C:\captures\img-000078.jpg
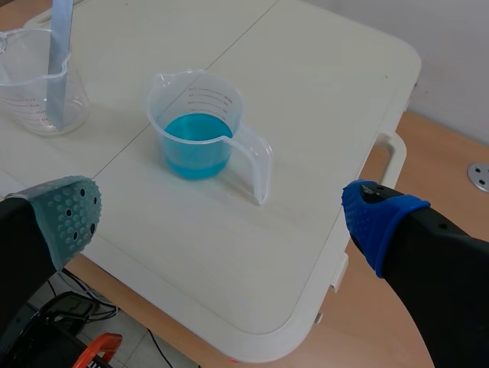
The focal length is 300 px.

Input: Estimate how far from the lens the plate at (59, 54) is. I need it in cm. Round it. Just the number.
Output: 31
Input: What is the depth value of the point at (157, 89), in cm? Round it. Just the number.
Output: 29
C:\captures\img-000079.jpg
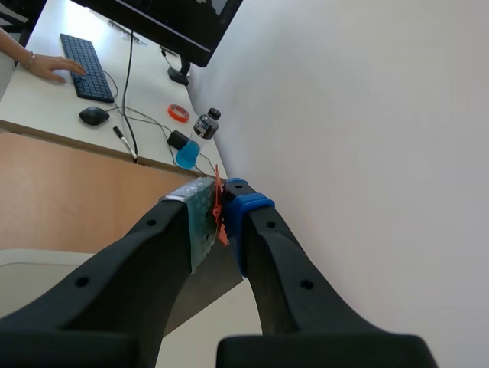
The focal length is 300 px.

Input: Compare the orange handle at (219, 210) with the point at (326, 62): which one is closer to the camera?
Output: orange handle at (219, 210)
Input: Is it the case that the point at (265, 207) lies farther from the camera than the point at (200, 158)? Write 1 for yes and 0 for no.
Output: 0
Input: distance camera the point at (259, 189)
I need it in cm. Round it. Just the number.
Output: 98
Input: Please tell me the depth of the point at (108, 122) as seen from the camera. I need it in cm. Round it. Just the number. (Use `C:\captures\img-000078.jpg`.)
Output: 36
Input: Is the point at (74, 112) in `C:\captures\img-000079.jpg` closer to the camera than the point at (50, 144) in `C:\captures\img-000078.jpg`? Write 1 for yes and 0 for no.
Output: 0
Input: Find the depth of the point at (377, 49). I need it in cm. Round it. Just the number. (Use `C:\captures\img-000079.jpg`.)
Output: 73
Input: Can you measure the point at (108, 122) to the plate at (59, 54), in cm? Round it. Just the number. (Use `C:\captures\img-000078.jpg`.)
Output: 9
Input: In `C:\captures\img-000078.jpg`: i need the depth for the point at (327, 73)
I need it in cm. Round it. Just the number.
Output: 44
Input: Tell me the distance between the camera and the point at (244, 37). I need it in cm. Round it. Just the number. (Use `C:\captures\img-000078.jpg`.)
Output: 46
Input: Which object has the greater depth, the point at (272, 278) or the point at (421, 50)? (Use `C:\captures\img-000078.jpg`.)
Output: point at (421, 50)
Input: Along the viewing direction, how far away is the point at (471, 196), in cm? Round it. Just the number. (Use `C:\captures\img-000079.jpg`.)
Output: 52
